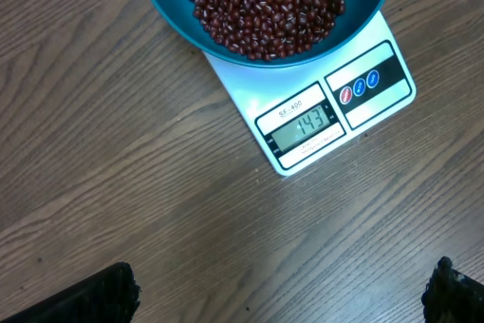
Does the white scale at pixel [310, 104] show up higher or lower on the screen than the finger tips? higher
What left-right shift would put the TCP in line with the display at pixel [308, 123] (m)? 0.020 m right
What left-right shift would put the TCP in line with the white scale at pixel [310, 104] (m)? 0.021 m right
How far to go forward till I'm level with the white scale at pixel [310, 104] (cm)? about 20.7 cm
